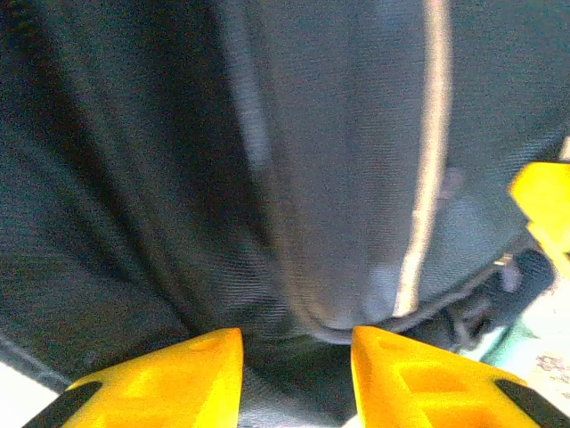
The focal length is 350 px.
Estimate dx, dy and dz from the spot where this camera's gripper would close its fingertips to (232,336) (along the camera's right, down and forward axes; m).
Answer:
(-0.015, -0.006, -0.009)

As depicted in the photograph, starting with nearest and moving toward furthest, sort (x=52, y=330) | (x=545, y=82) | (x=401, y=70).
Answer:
(x=52, y=330), (x=401, y=70), (x=545, y=82)

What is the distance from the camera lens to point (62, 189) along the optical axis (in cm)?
6.8

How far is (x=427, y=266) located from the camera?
14.5 centimetres

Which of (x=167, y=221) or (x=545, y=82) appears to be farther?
(x=545, y=82)

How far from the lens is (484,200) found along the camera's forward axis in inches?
5.81

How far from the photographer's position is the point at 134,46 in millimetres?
69

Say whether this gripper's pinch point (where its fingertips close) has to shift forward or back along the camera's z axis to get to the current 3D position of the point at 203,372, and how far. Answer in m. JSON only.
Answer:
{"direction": "back", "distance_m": 0.026}

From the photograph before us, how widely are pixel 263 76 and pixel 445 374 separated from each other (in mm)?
73

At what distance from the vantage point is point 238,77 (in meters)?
0.08

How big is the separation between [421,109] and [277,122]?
0.05m

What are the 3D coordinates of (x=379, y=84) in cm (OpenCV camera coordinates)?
(2.5, -3.6, 9.6)

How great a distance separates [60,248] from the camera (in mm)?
66

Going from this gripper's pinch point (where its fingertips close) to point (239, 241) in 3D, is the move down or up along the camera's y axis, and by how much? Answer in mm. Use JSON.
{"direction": "up", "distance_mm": 28}

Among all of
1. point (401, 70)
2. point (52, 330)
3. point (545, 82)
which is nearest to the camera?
point (52, 330)

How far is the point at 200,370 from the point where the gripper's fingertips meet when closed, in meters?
0.03

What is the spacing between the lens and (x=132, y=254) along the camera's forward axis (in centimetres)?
8.0

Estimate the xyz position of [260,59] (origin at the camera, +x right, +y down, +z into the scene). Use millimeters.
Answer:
(-6, -34, 76)

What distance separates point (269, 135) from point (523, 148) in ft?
0.39

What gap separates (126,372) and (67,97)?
54 mm

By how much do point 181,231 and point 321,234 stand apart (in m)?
0.04

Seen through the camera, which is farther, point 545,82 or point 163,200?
point 545,82

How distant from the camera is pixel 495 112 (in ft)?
0.42

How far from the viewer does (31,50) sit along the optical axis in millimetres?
62

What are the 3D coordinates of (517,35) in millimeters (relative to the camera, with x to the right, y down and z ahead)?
(79, -62, 120)

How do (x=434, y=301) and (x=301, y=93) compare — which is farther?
(x=434, y=301)

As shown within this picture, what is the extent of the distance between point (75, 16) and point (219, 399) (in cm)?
7.6
